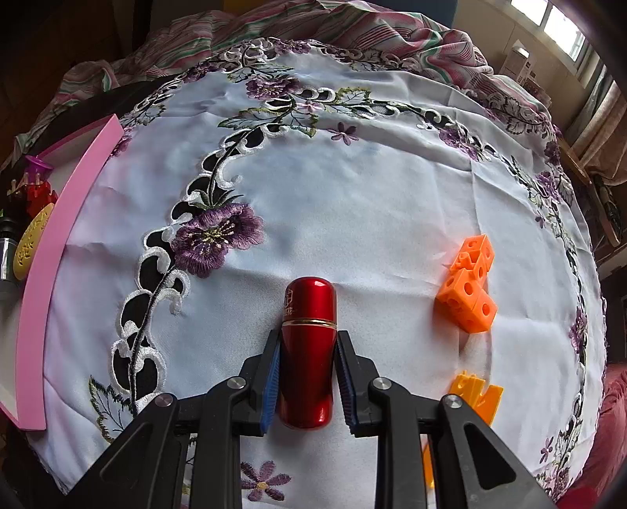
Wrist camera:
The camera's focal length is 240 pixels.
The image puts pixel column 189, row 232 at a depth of 140 mm.
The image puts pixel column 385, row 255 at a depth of 147 mm.
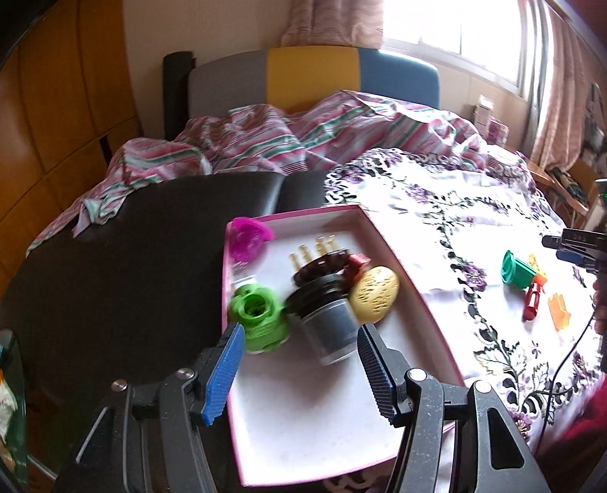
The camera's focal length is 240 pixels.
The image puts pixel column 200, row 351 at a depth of 209 mm.
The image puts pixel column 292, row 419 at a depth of 156 mm.
